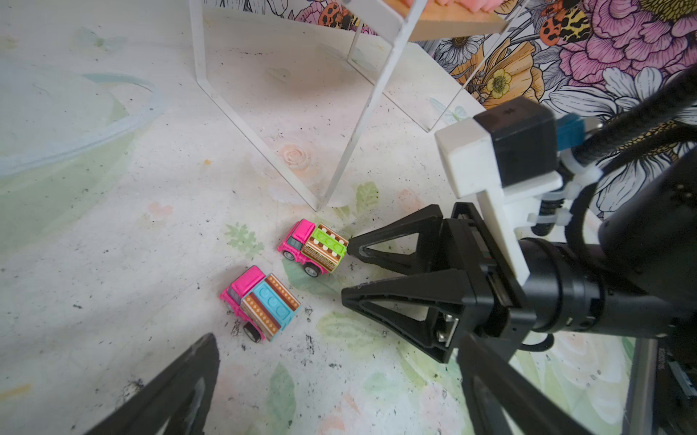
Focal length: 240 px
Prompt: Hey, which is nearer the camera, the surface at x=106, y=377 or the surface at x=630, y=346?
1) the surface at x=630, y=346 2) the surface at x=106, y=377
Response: 2) the surface at x=106, y=377

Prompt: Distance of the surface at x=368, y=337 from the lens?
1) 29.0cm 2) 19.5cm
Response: 2) 19.5cm

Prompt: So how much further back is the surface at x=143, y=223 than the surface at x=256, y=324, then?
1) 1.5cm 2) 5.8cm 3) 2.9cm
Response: 3) 2.9cm

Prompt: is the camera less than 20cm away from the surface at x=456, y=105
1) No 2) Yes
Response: 1) No

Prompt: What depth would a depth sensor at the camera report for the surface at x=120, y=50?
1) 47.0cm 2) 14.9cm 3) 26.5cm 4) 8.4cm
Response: 3) 26.5cm

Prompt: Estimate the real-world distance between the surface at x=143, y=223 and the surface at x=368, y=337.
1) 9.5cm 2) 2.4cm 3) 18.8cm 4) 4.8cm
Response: 3) 18.8cm

